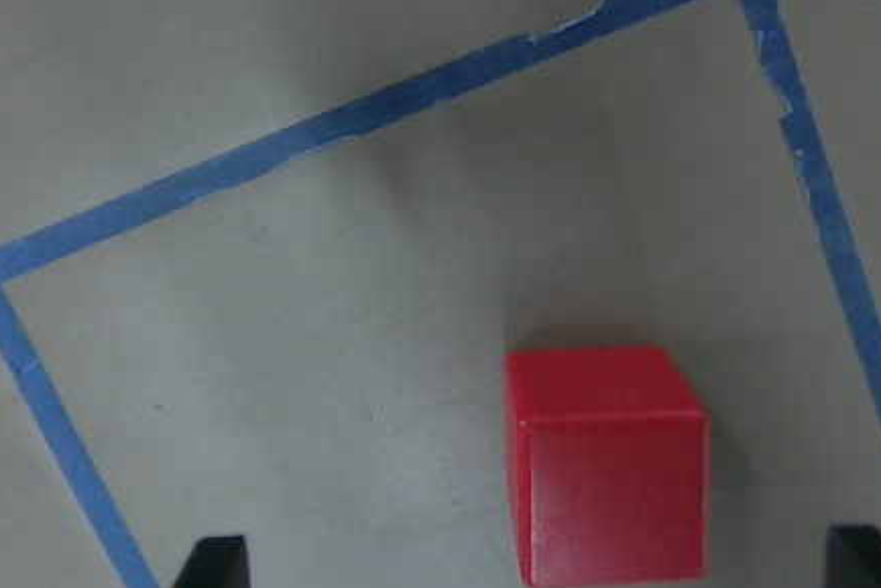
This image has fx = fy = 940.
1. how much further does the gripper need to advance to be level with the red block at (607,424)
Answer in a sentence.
The gripper's remaining advance to be level with the red block at (607,424) is 5.2 cm.
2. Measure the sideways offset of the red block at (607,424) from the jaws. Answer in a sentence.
The left/right displacement of the red block at (607,424) relative to the tool tip is 2.1 cm right.
